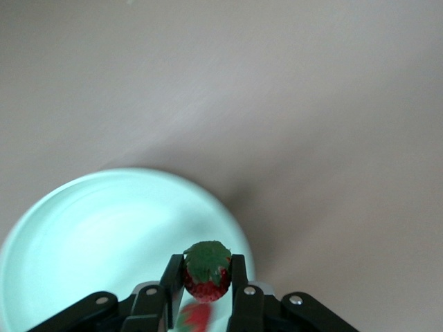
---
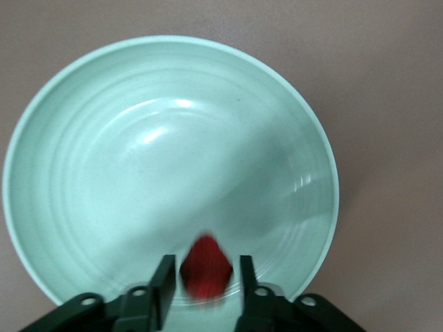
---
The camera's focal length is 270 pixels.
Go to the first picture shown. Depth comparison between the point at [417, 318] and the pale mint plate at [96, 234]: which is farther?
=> the point at [417, 318]
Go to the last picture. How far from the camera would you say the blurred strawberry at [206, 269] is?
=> approximately 5.9 inches
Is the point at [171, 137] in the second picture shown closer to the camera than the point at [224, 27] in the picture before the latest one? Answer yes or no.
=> yes
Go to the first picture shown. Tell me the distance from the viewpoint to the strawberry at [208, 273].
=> approximately 5.5 inches
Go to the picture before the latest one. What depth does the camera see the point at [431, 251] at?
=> approximately 10.6 inches
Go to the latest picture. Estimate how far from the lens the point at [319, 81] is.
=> approximately 6.8 inches
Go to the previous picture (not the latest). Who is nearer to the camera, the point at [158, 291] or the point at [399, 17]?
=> the point at [158, 291]
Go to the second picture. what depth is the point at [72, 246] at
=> approximately 7.0 inches
